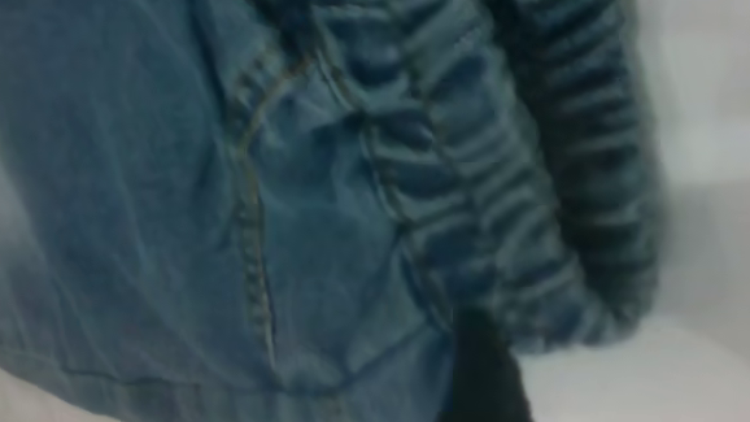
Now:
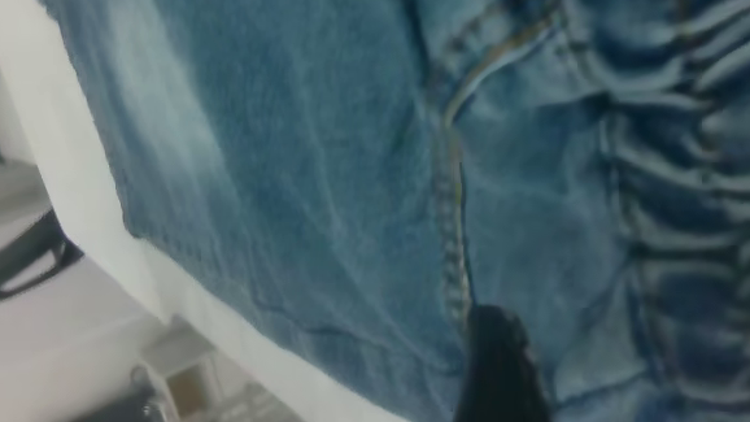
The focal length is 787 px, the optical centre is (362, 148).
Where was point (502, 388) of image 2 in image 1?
on the gripper
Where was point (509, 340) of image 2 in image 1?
on the gripper
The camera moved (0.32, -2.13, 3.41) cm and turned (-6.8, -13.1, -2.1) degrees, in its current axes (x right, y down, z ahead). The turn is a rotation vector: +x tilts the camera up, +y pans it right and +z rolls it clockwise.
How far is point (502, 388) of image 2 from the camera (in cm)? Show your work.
In image 1: it moves with the camera, so can't triangulate
Depth by eye ≈ 9.7 cm
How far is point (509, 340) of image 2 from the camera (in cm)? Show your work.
In image 1: it moves with the camera, so can't triangulate
Depth by eye ≈ 11.2 cm
